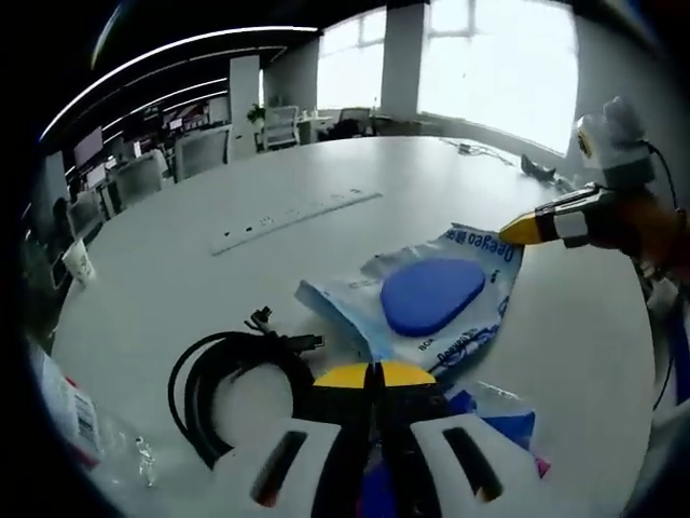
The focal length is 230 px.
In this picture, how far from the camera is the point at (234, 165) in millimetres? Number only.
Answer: 606
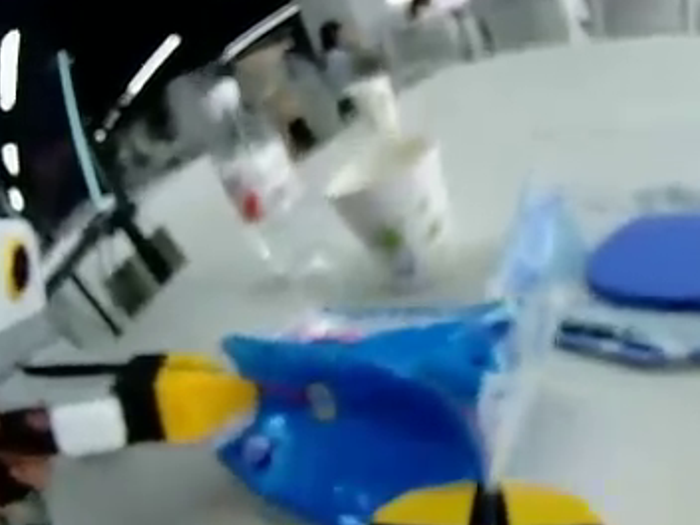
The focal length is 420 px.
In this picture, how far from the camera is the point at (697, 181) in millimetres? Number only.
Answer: 224
